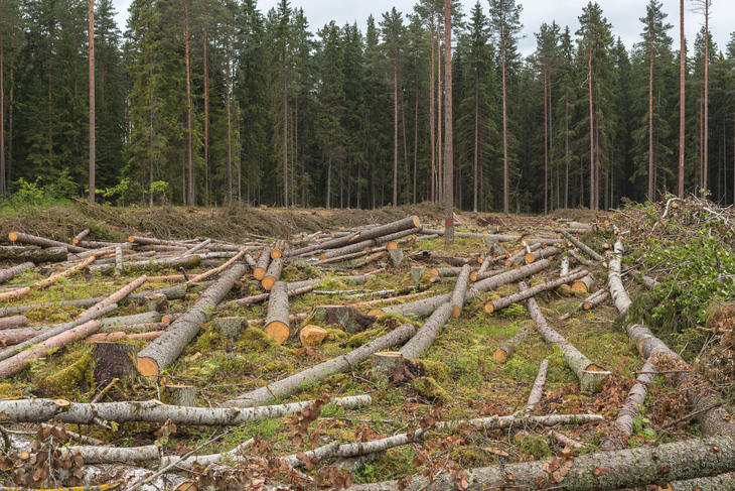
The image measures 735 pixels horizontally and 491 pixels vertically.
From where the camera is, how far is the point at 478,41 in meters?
39.0

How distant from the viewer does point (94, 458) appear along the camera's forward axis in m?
3.32

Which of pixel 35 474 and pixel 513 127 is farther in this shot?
pixel 513 127

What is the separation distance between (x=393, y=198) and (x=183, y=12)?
22.7 meters

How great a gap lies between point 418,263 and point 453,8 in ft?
99.2

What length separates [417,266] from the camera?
11641mm

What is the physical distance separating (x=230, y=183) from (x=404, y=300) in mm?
26940

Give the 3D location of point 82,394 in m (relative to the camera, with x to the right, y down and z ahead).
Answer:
(-2.65, 1.38, 4.62)

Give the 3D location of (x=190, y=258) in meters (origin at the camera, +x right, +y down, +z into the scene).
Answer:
(-4.48, 0.33, 12.62)

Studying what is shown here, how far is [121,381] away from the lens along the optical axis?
174 inches

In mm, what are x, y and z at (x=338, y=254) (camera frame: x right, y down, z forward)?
(-771, 244, 13391)

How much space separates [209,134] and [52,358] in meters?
32.8

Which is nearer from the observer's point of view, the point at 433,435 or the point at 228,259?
the point at 433,435

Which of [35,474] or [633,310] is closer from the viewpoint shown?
[35,474]

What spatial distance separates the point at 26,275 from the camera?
10.9 metres

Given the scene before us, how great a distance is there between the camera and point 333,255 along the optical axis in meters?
13.3

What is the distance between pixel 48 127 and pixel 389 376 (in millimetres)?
35945

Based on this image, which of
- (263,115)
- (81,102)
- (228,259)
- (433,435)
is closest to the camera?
(433,435)

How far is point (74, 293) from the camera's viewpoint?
952 cm

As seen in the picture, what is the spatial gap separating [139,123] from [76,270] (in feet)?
66.0

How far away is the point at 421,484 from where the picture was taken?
10.6 feet

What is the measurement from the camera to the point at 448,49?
1611 cm

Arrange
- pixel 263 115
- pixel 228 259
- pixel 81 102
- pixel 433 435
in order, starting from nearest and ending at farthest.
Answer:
1. pixel 433 435
2. pixel 228 259
3. pixel 81 102
4. pixel 263 115
